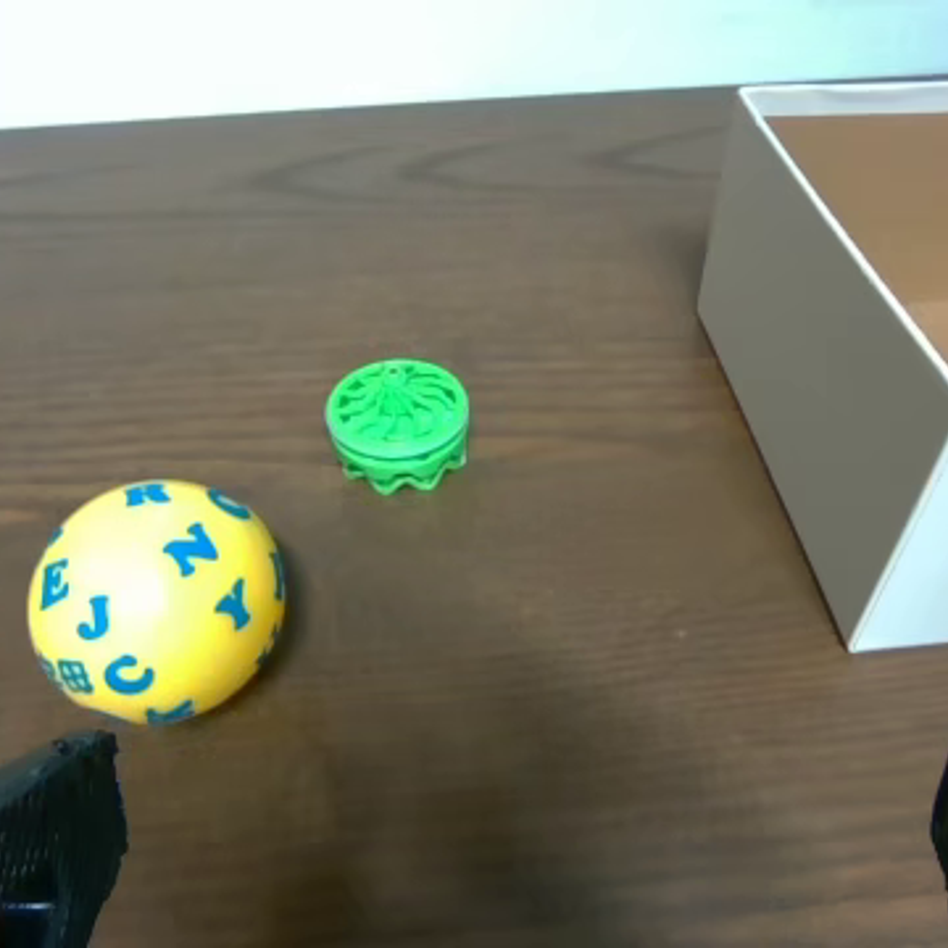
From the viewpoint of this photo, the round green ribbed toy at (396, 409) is 12.2 inches away.
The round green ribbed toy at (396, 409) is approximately 1.9 inches in width.
